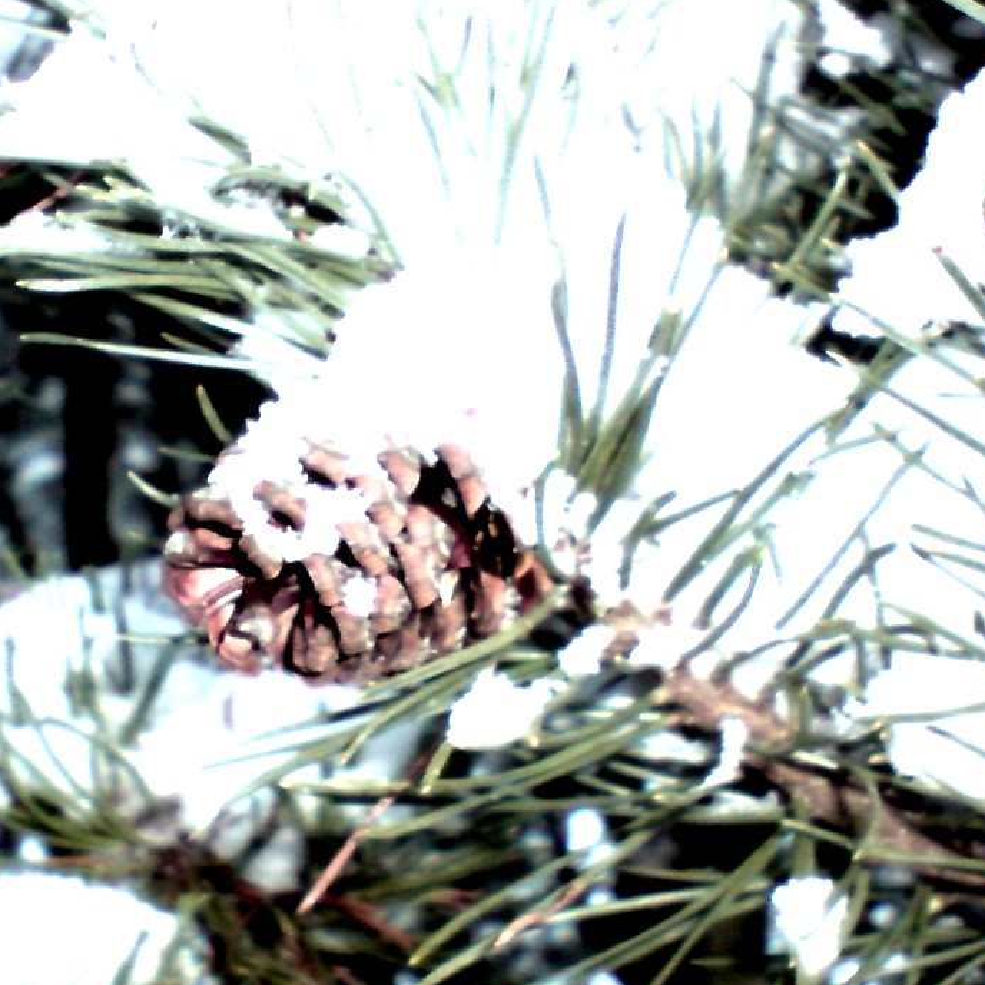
I'm curious how long the pine cone at (351, 567) is. (in cm)
Answer:
4.7
